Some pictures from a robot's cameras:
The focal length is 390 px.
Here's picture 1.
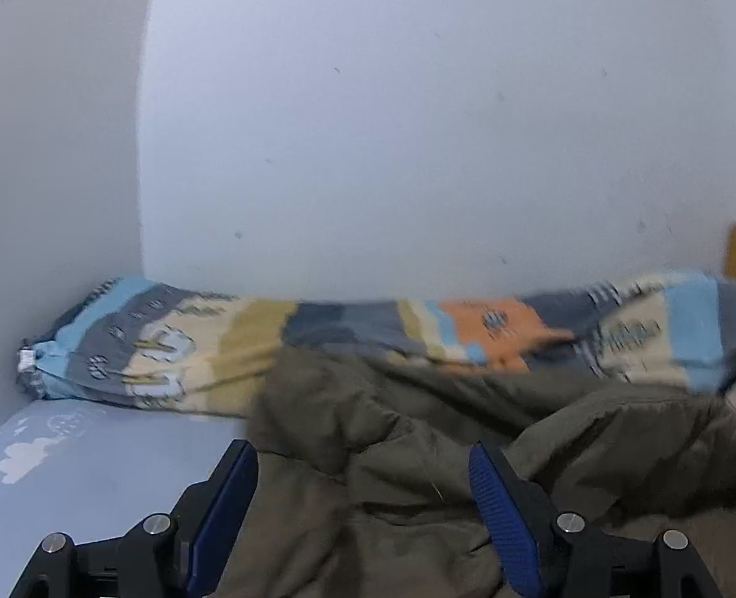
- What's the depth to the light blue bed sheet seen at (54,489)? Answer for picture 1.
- 35.2 cm
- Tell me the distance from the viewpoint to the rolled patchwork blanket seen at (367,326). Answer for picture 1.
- 63.6 cm
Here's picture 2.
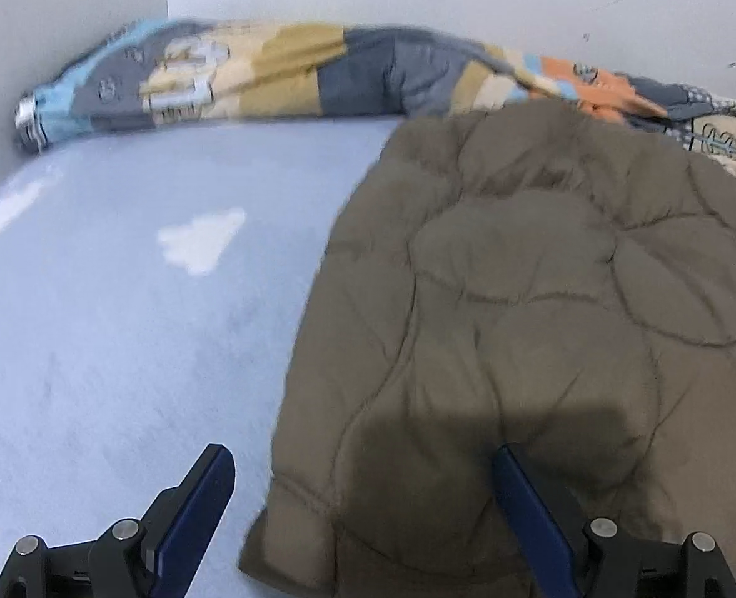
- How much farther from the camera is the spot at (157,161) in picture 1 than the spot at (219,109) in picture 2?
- 53.2 cm
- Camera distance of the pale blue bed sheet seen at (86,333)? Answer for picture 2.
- 20.3 cm
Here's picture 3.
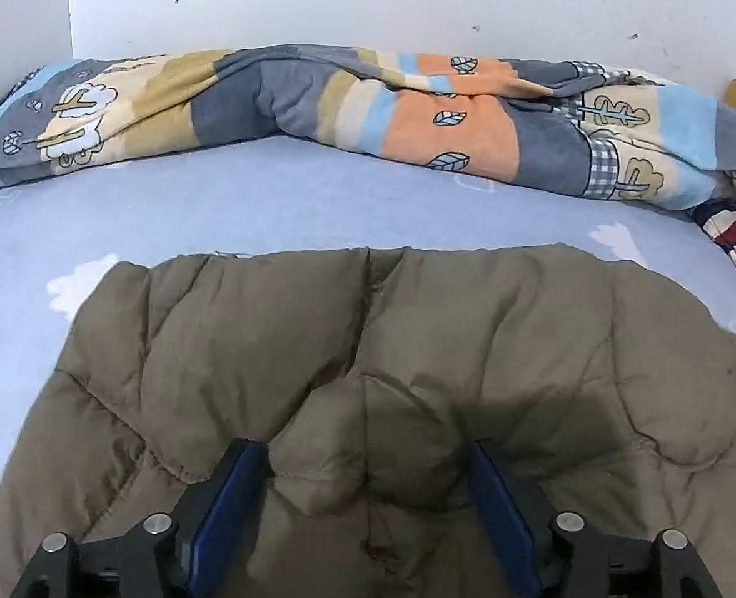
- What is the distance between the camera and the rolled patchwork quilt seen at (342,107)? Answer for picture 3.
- 44.0 cm
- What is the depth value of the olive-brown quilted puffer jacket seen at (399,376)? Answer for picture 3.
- 10.1 cm
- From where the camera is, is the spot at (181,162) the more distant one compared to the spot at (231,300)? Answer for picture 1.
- yes
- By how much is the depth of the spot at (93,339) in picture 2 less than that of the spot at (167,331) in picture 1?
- 47.1 cm
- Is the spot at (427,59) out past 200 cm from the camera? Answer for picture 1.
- no
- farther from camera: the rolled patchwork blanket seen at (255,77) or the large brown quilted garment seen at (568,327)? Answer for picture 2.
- the rolled patchwork blanket
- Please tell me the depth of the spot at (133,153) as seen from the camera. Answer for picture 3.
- 44.6 cm
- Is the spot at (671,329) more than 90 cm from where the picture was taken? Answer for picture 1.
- no
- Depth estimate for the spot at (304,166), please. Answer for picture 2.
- 37.2 cm
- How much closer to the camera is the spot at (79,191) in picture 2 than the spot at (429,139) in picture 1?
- 55.6 cm
